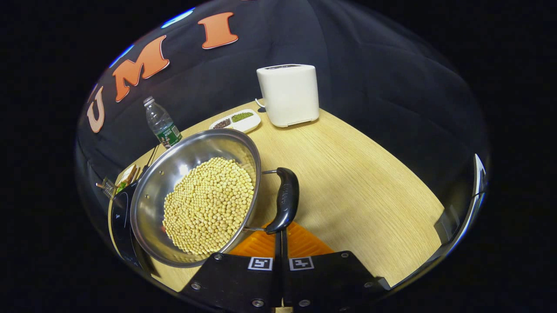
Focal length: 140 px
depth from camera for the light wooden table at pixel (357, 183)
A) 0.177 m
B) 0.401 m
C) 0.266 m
A
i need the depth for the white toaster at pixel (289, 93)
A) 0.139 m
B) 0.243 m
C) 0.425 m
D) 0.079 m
B
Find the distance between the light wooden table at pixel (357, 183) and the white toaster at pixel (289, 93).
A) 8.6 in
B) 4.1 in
A
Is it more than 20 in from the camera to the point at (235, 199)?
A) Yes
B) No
B
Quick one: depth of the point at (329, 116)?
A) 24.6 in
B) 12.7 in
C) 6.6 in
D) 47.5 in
B
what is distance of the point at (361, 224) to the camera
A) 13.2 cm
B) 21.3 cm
A
